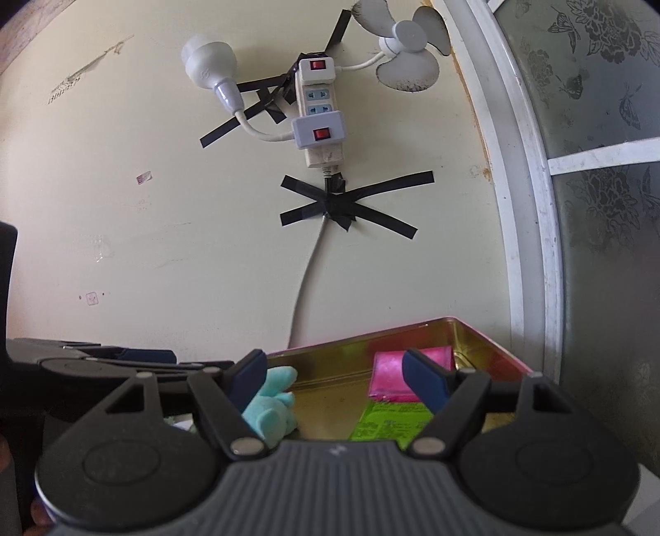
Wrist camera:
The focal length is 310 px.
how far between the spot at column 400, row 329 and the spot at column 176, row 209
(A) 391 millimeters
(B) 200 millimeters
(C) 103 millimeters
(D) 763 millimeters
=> (A)
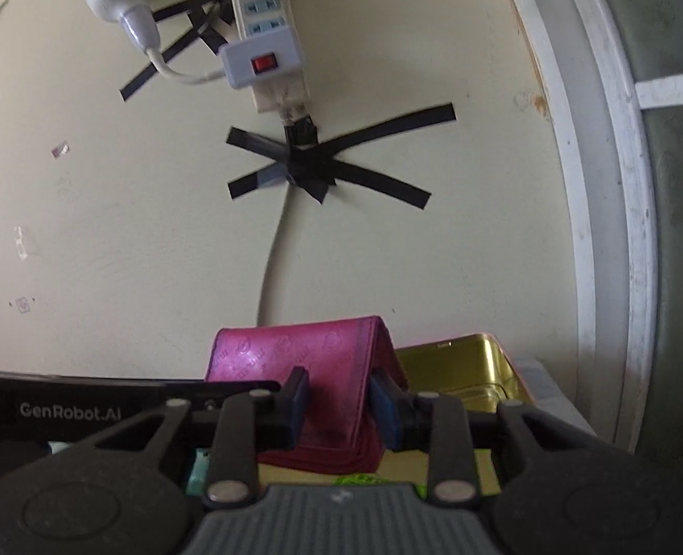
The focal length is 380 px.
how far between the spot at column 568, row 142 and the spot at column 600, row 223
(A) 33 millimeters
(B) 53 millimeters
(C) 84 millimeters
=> (C)
